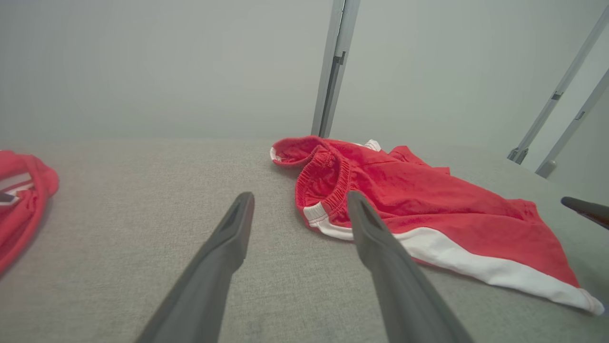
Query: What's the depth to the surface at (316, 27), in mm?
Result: Roughly 574 millimetres
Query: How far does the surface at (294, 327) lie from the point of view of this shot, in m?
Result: Roughly 0.158 metres
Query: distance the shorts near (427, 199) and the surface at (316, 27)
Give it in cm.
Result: Roughly 50.3 centimetres
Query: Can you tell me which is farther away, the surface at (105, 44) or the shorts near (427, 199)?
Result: The surface at (105, 44)
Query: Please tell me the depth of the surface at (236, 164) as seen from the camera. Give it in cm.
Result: Roughly 32.2 centimetres
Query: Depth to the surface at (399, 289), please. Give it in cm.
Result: Roughly 6.1 centimetres
